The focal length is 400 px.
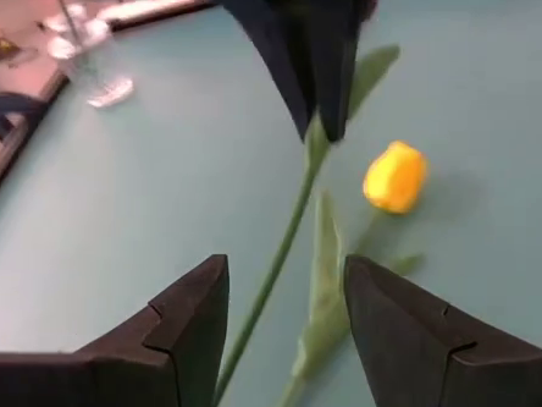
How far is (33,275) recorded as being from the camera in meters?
0.31

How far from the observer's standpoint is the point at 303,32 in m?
0.15

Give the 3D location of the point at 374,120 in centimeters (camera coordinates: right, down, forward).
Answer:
(8.6, -6.9, 33.3)

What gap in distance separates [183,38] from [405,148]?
378 mm

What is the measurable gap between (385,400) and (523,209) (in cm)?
21.7

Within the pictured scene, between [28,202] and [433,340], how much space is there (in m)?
0.41

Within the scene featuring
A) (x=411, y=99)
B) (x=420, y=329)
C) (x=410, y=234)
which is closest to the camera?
(x=420, y=329)

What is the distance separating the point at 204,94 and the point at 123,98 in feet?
0.36

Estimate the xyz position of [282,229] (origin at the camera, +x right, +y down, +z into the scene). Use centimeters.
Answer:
(0.8, 1.8, 28.4)

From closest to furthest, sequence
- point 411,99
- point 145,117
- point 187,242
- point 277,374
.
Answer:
1. point 277,374
2. point 187,242
3. point 411,99
4. point 145,117

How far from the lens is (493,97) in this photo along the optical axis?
0.32 meters

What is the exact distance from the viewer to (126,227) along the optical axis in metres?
0.32

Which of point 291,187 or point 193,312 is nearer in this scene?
point 193,312

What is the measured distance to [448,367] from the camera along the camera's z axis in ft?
0.20

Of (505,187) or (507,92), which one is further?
(507,92)

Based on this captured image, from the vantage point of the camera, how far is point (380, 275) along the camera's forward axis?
9.2cm

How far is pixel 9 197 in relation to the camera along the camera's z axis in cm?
38.9

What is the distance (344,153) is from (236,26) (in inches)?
11.34

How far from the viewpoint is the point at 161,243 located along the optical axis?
302mm

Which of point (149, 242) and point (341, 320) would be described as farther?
point (149, 242)

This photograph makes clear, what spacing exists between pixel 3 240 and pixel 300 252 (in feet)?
0.91

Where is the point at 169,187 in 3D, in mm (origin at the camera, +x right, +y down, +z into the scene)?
(-89, -14, 342)

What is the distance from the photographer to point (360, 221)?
0.894 feet
